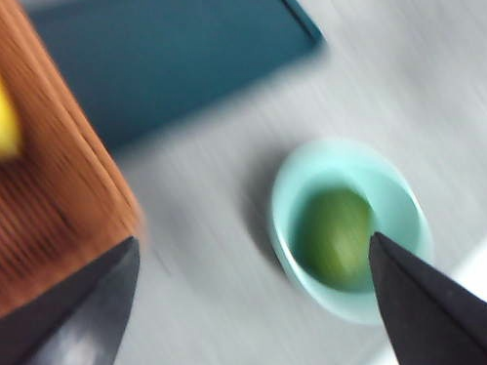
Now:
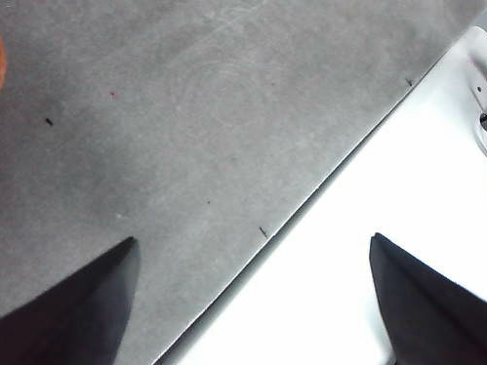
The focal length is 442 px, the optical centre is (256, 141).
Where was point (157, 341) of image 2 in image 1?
out of view
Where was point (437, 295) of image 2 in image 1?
on the gripper
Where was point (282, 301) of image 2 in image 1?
out of view
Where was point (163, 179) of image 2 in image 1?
[251, 317]
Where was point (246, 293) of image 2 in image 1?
out of view
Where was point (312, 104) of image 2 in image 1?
hidden
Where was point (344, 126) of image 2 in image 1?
hidden
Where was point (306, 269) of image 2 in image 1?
out of view
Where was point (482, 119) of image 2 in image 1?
out of view
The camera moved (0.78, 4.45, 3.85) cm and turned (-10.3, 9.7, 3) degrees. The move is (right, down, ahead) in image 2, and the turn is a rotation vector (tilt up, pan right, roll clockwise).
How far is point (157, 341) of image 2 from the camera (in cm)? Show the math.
Same point in image 1: out of view, so can't triangulate
Estimated depth: about 26.5 cm
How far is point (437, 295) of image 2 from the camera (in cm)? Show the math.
Same point in image 1: it moves with the camera, so can't triangulate
Estimated depth: about 8.7 cm
